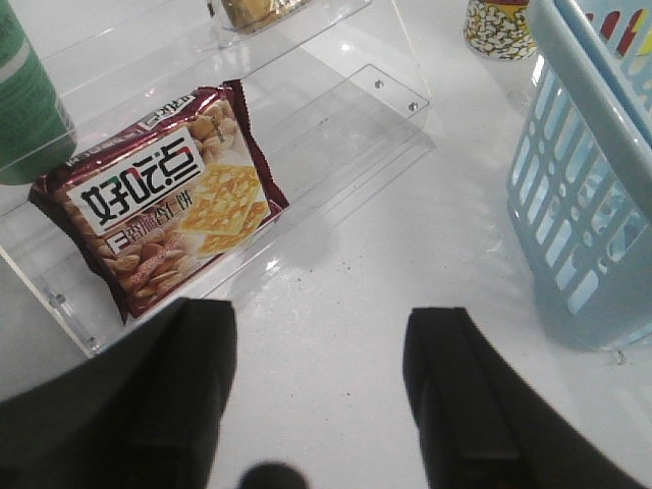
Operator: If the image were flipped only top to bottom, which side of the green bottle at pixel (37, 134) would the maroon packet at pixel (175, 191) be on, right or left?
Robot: Right
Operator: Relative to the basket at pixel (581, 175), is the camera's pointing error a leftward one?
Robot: Yes
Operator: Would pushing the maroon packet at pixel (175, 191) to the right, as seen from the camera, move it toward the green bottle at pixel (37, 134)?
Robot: No
